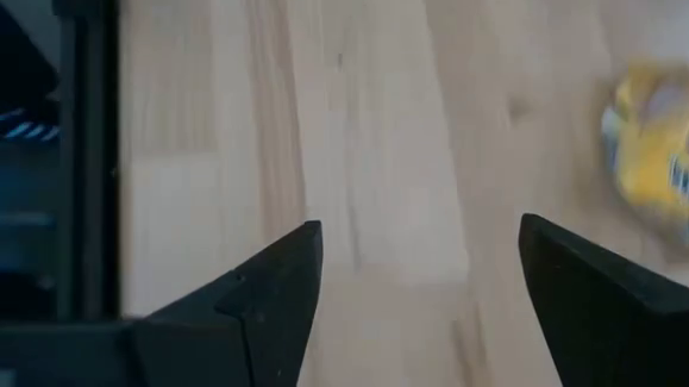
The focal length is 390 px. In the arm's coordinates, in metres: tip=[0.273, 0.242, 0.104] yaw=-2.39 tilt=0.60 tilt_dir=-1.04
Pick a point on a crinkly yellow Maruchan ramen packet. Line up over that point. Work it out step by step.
Crinkly yellow Maruchan ramen packet: pixel (681, 126)
Where the gripper would land: (370, 251)
Offset right in the image ≈ 0.189 m
Offset up in the image ≈ 0.074 m
Image right, in the arm's axes = (cos(yaw), sin(yaw)) = (cos(-2.39), sin(-2.39)) = (-0.731, -0.683)
Image up, in the arm's axes = (-sin(yaw), cos(yaw)) = (0.683, -0.731)
Move = offset right × image right + offset up × image up = 0.189 × (-0.731, -0.683) + 0.074 × (0.683, -0.731) = (-0.088, -0.183) m
New position = tip + move = (0.273, 0.242) + (-0.088, -0.183) = (0.185, 0.059) m
Distance to move = √((-0.088)² + (-0.183)²) = 0.203 m
Lined up to begin with (within 0.02 m)? 0.203 ≥ 0.02, so no
